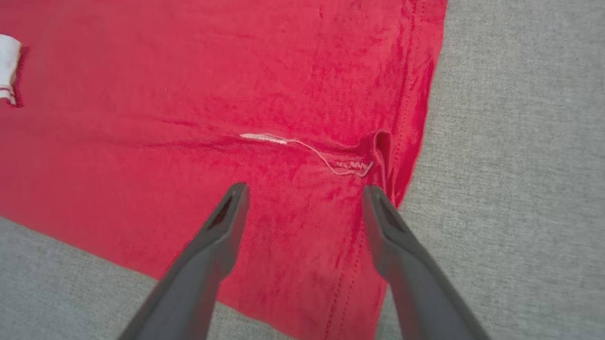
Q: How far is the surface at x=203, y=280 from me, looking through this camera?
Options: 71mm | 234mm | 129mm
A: 71mm
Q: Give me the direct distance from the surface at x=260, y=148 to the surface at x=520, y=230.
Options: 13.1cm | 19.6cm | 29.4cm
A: 13.1cm
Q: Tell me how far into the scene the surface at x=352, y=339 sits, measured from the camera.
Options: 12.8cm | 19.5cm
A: 12.8cm
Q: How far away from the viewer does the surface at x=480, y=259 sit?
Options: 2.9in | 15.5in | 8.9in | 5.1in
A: 5.1in
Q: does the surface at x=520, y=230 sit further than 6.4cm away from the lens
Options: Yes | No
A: Yes
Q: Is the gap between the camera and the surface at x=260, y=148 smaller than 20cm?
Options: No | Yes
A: Yes
